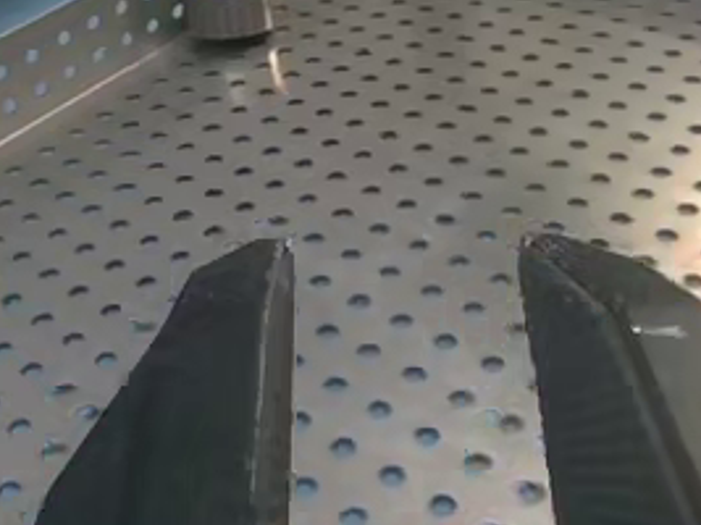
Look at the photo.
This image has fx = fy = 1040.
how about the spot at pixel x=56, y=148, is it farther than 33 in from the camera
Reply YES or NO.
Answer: NO
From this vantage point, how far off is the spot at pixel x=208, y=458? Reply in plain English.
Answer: The estimated depth of the spot at pixel x=208, y=458 from the camera is 6.8 cm.
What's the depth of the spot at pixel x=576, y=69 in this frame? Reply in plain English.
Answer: The spot at pixel x=576, y=69 lies at roughly 37.3 cm from the camera.
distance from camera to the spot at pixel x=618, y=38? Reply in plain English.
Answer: From the viewpoint of this photo, the spot at pixel x=618, y=38 is 38.8 cm away.
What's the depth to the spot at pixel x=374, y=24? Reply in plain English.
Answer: In this image, the depth of the spot at pixel x=374, y=24 is roughly 40.6 cm.
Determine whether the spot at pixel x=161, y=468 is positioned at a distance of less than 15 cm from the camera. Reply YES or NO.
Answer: YES
